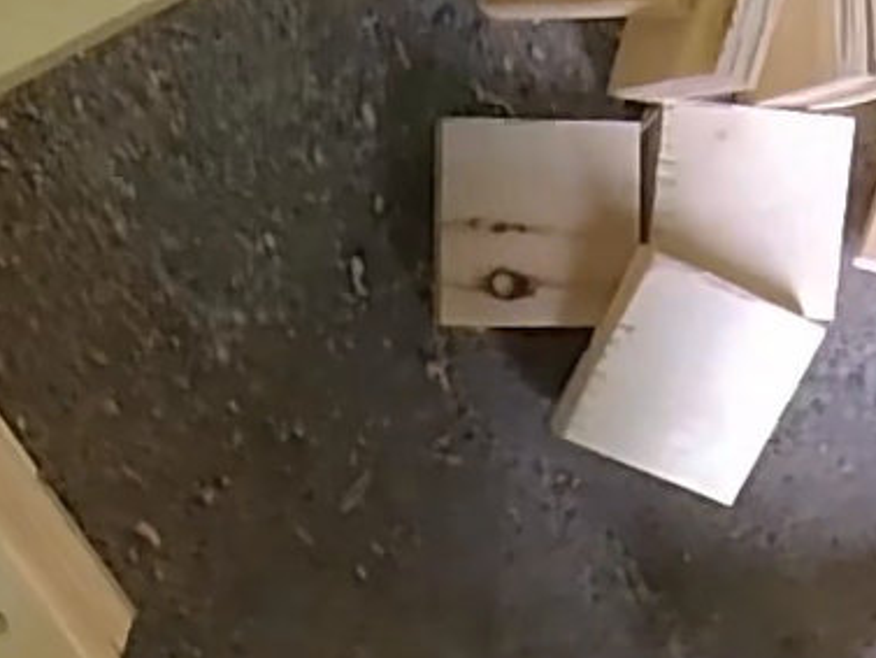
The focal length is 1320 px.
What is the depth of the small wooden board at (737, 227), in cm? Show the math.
Edges: (806, 112), (807, 320)
True size ≈ 7.5 cm
Size in pixels = sqrt((807 - 806)^2 + (320 - 112)^2) = 208 px
Distance = focal length * true size / size in pixels = 1320 * 7.5 / 208 = 47.6 cm
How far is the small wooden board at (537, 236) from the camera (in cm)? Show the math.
Edges: (537, 119), (537, 329)
True size ≈ 7.6 cm
Size in pixels = 329 - 119 = 210 px
Distance = focal length * true size / size in pixels = 1320 * 7.6 / 210 = 47.8 cm
